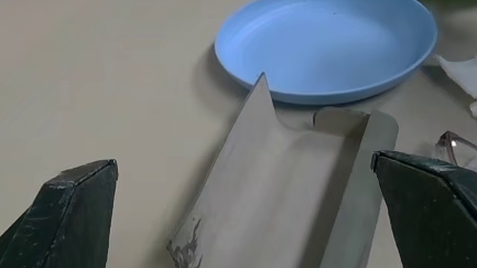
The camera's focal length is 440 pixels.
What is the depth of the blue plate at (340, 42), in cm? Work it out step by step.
Physical span ≈ 18.2 cm
Opposite edges: (215, 52), (437, 36)
Apparent span = √((437 − 215)² + (52 − 36)²) = 223 px
Depth = focal length × physical span / apparent span = 440 × 18.2 / 223 = 35.9 cm
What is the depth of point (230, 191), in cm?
26.5
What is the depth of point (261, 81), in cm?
31.3
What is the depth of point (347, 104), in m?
0.333
